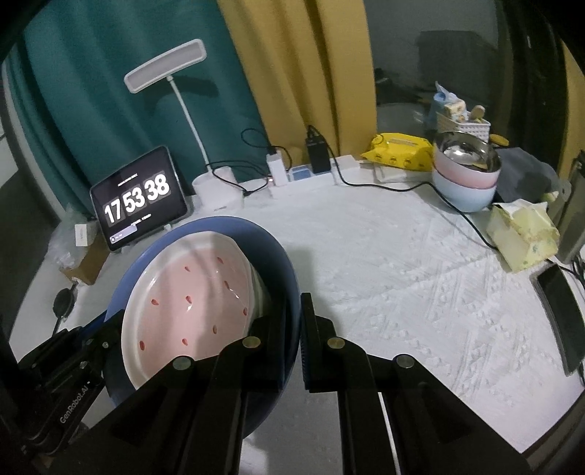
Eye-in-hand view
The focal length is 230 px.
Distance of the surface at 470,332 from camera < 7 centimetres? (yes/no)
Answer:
no
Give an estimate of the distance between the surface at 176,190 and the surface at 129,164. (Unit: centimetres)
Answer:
about 14.8 centimetres
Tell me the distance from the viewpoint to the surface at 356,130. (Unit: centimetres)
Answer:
about 41.2 centimetres
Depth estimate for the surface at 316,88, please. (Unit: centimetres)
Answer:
about 36.5 centimetres
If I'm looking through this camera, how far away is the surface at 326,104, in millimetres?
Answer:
about 391 millimetres
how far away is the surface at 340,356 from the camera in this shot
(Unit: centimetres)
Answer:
about 7.1 centimetres
